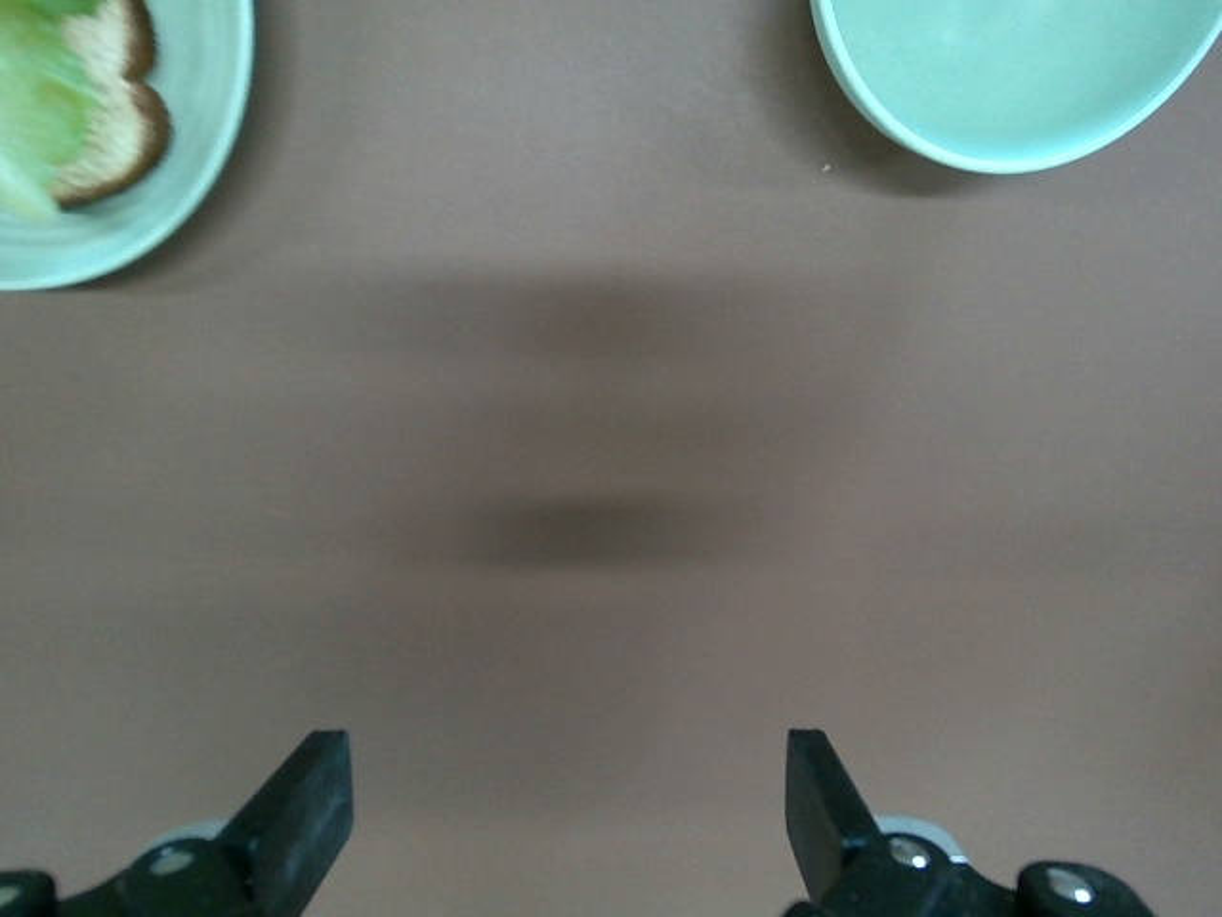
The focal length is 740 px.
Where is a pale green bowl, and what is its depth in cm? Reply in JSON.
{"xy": [982, 85], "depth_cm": 26.6}
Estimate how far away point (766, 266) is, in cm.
29.6
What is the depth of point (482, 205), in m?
0.28
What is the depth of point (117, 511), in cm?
31.9
